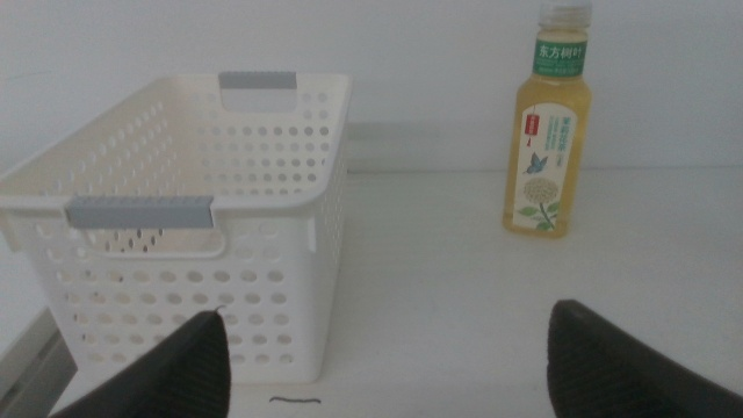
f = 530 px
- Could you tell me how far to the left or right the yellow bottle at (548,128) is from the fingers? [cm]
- Best guess: 14.6 centimetres to the right.
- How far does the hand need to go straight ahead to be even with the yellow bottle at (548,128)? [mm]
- 341 millimetres from the fingertips.
